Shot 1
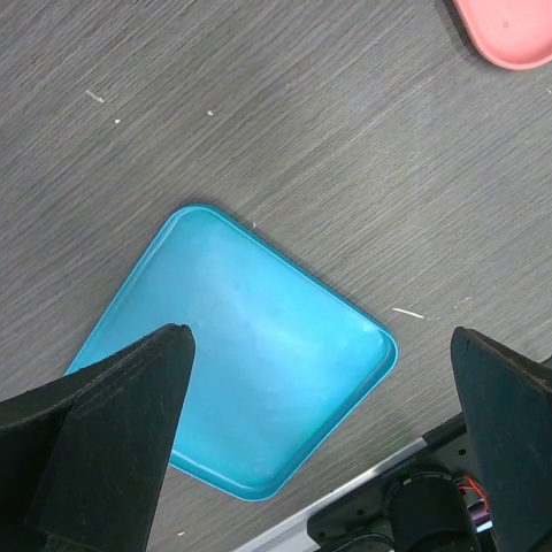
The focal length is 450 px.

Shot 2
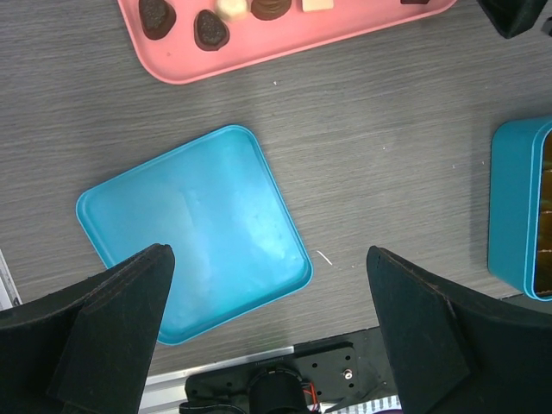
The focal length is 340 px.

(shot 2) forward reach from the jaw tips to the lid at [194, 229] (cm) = 12.2
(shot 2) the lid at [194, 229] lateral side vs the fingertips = left
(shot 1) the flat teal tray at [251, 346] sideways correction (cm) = 5.3 to the left
